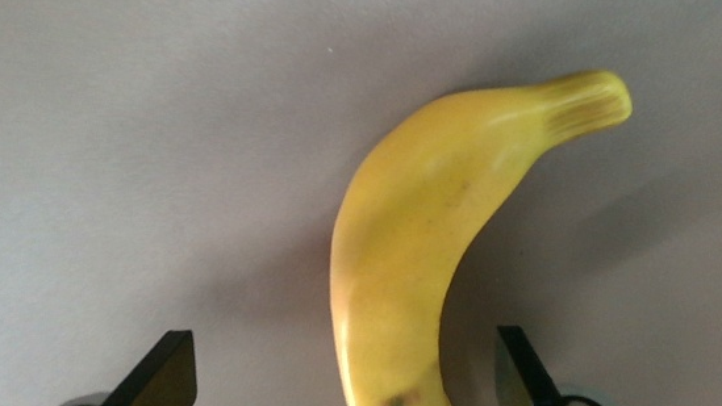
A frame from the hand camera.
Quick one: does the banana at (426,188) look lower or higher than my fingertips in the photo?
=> Higher.
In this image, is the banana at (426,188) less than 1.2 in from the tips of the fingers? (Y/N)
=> N.
